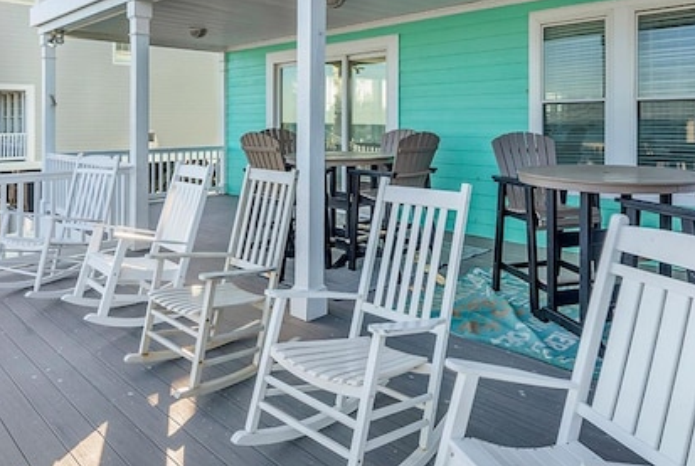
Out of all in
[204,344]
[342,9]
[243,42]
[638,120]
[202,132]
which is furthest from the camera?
[202,132]

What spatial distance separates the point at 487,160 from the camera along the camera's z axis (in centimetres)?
664

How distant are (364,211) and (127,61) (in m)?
10.6

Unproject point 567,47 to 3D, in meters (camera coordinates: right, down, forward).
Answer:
(1.99, -1.66, 5.95)

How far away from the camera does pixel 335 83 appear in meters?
8.28

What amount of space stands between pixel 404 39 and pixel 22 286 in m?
4.65

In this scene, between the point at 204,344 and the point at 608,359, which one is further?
the point at 204,344

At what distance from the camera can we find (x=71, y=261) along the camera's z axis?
5106mm

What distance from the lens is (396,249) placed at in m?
2.82

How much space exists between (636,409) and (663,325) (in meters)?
0.22

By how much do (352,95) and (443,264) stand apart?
11.5 ft

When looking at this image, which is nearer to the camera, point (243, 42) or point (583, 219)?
point (583, 219)

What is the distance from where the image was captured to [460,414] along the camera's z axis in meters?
1.65

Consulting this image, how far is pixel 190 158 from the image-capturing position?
10.4 m

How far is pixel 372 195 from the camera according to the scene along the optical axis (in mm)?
5697

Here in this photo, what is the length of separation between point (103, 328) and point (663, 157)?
4518 millimetres

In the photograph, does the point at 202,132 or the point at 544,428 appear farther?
the point at 202,132

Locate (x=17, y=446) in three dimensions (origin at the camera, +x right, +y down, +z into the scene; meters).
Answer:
(-1.24, 0.80, 2.43)

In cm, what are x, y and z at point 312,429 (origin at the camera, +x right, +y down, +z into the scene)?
(-13, 71, 232)

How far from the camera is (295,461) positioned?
2313 millimetres

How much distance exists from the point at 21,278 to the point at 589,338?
4878 mm

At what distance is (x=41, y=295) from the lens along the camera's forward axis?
4649mm

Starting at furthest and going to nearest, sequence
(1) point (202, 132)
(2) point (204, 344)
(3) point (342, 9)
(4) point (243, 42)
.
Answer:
(1) point (202, 132) → (4) point (243, 42) → (3) point (342, 9) → (2) point (204, 344)
